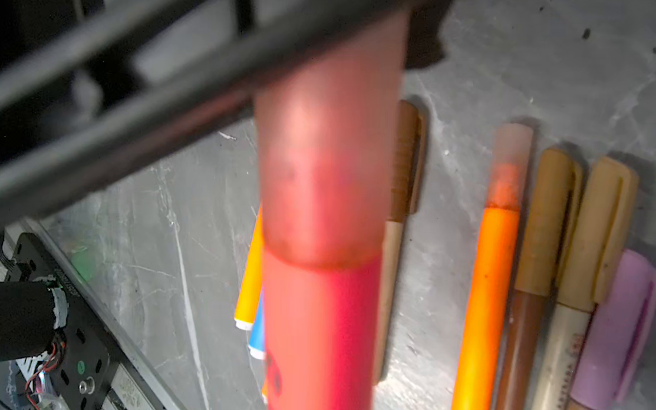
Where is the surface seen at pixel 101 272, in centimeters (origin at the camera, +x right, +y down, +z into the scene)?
(-19.6, 5.5, 32.9)

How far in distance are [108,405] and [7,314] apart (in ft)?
0.343

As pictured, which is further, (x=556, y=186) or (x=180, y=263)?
(x=180, y=263)

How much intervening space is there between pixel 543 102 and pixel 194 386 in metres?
0.258

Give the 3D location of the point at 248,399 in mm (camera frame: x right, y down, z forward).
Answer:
(-50, 115, 241)

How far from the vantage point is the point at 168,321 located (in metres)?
0.283

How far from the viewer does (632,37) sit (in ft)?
0.571

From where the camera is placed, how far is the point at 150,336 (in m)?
0.290

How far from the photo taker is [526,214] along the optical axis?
0.597ft

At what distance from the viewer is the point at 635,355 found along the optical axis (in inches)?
6.02

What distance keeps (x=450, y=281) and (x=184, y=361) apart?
191 mm

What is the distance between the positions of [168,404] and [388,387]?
169 millimetres

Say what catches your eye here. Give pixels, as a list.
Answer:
- red pen (316, 360)

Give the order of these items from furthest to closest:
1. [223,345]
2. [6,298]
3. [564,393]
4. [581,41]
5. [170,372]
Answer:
1. [6,298]
2. [170,372]
3. [223,345]
4. [581,41]
5. [564,393]

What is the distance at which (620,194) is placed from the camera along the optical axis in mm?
159

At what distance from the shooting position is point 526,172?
0.183 m

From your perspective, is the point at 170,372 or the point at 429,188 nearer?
the point at 429,188

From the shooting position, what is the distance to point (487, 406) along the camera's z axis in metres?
0.173
